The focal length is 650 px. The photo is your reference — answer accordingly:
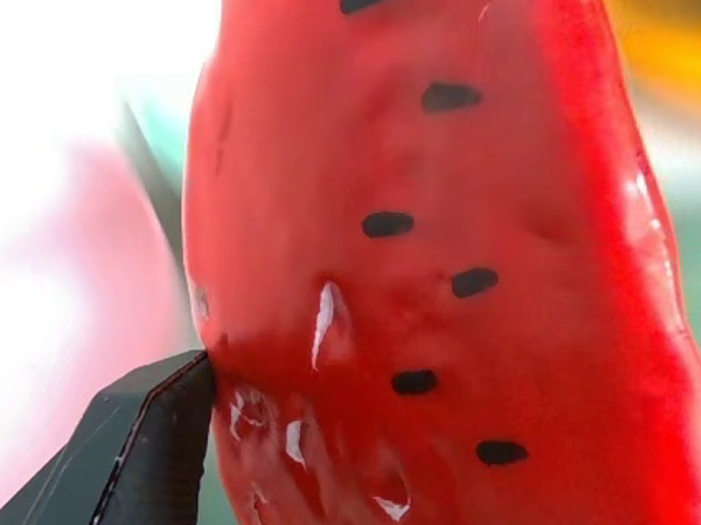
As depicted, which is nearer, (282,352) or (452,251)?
(452,251)

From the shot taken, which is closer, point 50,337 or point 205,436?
point 205,436

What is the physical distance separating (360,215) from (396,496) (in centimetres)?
3.0

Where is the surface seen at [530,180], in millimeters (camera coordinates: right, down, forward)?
(16, -7, 57)

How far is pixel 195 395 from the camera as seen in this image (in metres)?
0.090

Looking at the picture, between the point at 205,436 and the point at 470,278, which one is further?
the point at 205,436

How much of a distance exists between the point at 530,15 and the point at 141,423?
57 millimetres

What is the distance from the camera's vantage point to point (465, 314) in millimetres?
61

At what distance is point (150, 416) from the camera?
0.242 feet

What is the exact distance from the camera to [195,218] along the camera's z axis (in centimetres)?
10.1

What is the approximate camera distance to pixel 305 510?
0.273 feet

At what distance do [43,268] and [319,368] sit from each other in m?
0.158

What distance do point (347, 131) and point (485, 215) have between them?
0.061 feet

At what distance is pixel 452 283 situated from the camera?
0.203 feet

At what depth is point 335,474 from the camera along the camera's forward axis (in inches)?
3.00

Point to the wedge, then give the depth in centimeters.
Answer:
[446, 331], 6.2 centimeters

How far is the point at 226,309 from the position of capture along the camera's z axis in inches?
3.72

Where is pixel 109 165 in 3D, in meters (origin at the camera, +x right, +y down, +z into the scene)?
(-0.078, -0.031, 0.212)
